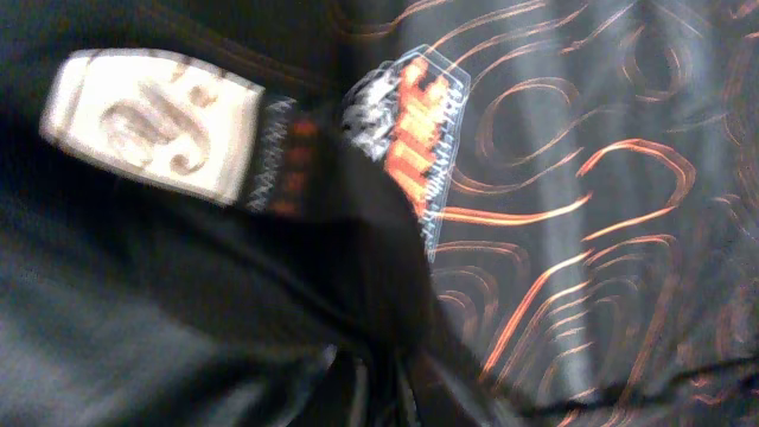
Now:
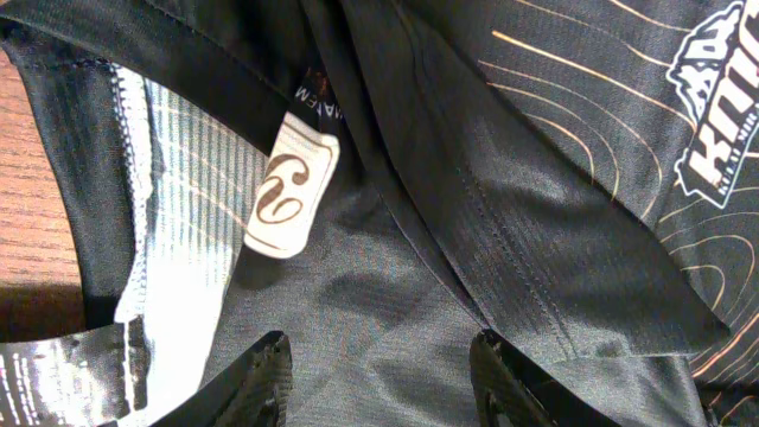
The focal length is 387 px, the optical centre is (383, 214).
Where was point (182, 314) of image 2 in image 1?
out of view
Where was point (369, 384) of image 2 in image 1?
out of view
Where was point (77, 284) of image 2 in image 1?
out of view
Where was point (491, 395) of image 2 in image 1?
on the gripper
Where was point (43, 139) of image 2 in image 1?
out of view
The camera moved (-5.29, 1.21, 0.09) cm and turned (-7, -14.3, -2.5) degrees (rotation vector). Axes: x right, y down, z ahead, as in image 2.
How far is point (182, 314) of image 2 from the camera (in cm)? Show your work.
Same point in image 1: out of view, so can't triangulate
Estimated depth ~ 11.0 cm
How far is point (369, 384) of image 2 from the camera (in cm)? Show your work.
Same point in image 1: out of view, so can't triangulate
Estimated depth ~ 13.3 cm
